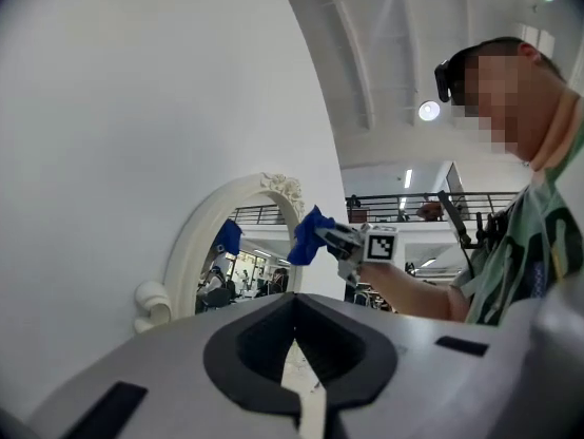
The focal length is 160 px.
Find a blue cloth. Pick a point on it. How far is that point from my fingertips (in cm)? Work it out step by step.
Where the fingertips would meet: pixel (304, 288), depth ~ 11.0 cm
Blue cloth: pixel (308, 242), depth ~ 34.5 cm
Forward = object depth - fingertip depth = 34.5 - 11.0 = 23.5 cm
Right of the fingertips ~ 2.4 cm
Down from the fingertips ~ 0.6 cm
Straight-line distance = sqrt(forward**2 + right**2 + down**2) = sqrt(23.5**2 + 2.4**2 + 0.6**2) = 23.6 cm
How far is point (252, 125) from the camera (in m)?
0.463
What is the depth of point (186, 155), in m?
0.286
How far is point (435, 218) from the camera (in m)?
3.042
